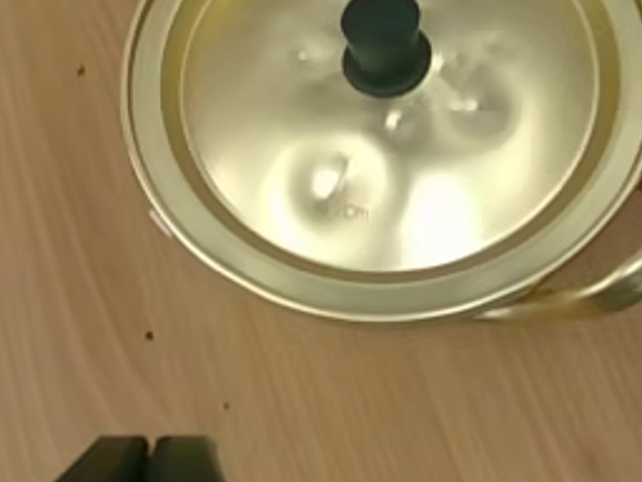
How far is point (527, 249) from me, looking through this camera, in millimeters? 286 mm
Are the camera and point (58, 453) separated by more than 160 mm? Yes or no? yes
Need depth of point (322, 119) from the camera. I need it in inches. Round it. 12 in
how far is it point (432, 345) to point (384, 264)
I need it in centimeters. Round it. 7 cm
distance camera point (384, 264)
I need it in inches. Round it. 12 in
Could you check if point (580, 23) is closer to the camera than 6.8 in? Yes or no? no
